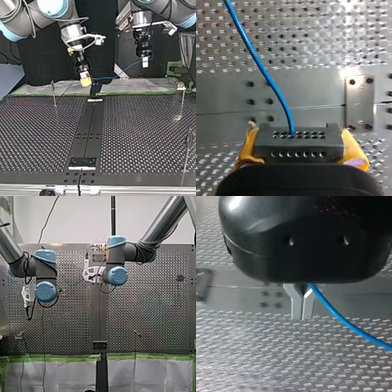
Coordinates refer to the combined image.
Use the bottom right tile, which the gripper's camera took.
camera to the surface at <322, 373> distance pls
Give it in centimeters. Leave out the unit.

43.6

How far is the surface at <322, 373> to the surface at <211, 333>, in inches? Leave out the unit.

8.9

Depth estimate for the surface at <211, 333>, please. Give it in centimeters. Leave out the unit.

48.1

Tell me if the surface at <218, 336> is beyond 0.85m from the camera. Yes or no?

no

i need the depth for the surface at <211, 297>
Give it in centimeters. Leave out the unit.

53.4

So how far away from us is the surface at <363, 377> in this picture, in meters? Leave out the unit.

0.434

